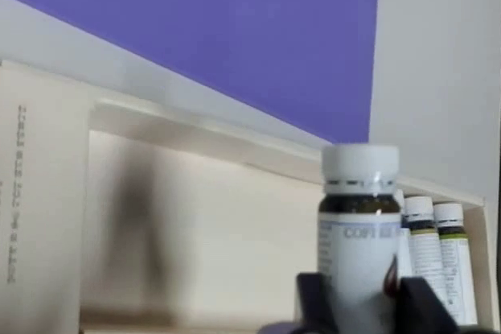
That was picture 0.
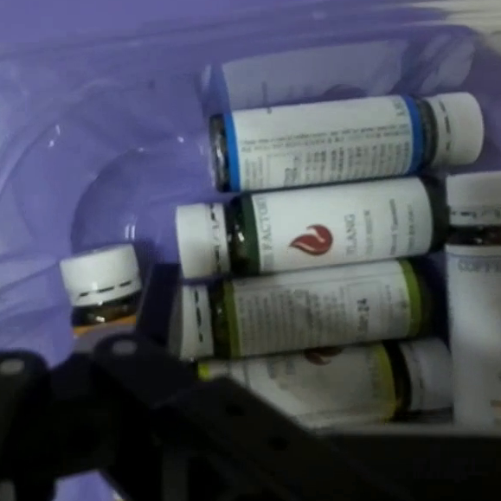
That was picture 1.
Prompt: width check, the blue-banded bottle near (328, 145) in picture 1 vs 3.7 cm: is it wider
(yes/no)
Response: no

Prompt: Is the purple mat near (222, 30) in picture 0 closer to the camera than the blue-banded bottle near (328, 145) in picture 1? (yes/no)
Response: no

